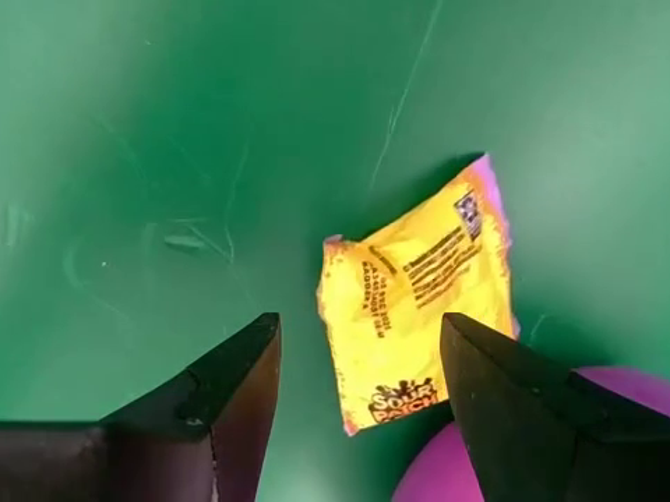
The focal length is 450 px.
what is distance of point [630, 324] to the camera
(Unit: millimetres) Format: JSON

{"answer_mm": 189}

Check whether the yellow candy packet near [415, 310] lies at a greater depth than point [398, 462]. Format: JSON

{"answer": false}

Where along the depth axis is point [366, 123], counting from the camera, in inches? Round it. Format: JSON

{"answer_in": 5}

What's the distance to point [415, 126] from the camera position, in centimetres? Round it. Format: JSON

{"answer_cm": 12}

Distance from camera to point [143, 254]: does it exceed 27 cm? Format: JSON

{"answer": false}

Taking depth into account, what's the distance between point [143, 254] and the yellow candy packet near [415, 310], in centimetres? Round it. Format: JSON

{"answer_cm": 8}

